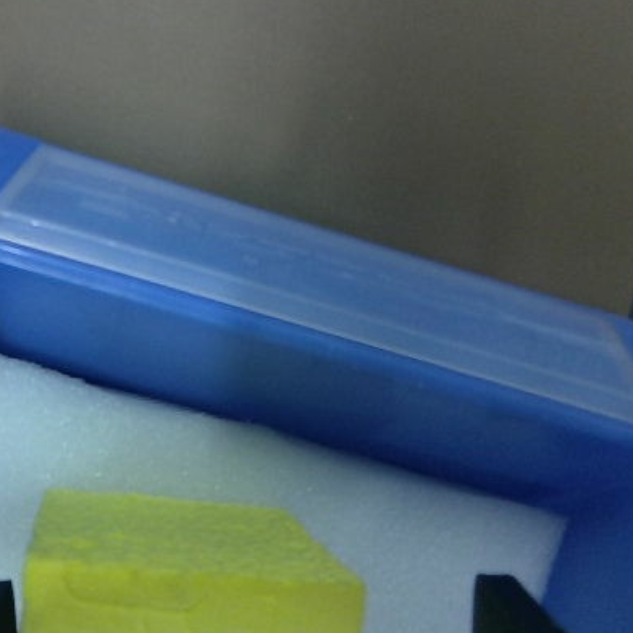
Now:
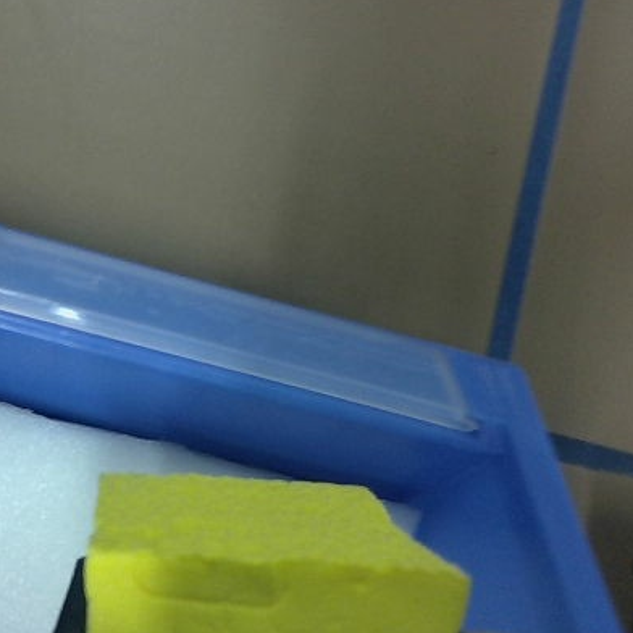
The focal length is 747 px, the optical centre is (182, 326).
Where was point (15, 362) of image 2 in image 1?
[65, 321]
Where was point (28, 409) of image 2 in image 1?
[77, 378]
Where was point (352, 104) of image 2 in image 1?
[478, 3]
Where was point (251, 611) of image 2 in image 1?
moved
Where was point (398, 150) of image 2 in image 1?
[531, 65]
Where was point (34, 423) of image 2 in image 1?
[85, 397]
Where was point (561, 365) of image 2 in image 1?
out of view
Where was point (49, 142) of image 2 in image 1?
[100, 42]
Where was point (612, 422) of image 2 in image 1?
out of view
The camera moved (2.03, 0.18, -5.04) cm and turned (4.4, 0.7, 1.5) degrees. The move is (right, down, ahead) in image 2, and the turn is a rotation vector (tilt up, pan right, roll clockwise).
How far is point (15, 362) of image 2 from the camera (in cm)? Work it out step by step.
In image 1: (65, 321)
Lens distortion: small
Corrected for the turn = (65, 321) rotated by (-4.4, -0.7, -1.5) degrees = (56, 382)
Parallax in x = 56 - 15 = 41 px
Pixels from centre = 56 - 182 = -126 px
Depth = (focal length * move right - pixels from centre * move ahead) / parallax = (747 * 2.03 - (-126) * (-5.04)) / 41 = (1516.41 - 635.04) / 41 = 881.37 / 41 = 21.5 cm
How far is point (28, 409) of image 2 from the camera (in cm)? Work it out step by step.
In image 1: (77, 378)
Lens distortion: small
Corrected for the turn = (77, 378) rotated by (-4.4, -0.7, -1.5) degrees = (69, 439)
Parallax in x = 69 - 28 = 41 px
Pixels from centre = 69 - 182 = -113 px
Depth = (focal length * move right - pixels from centre * move ahead) / parallax = (747 * 2.03 - (-113) * (-5.04)) / 41 = (1516.41 - 569.52) / 41 = 946.89 / 41 = 23.1 cm
